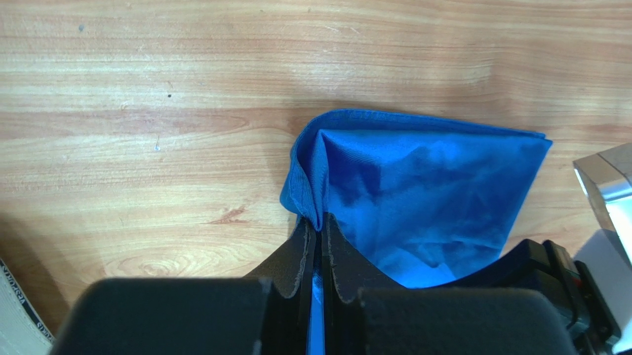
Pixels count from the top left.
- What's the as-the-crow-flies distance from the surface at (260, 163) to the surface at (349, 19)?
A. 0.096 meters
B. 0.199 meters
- A
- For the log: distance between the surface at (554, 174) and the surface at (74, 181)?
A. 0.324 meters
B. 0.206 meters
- A
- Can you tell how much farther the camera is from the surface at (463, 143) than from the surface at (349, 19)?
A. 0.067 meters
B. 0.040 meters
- B
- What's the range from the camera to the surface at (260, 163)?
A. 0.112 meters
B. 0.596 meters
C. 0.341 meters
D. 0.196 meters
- D
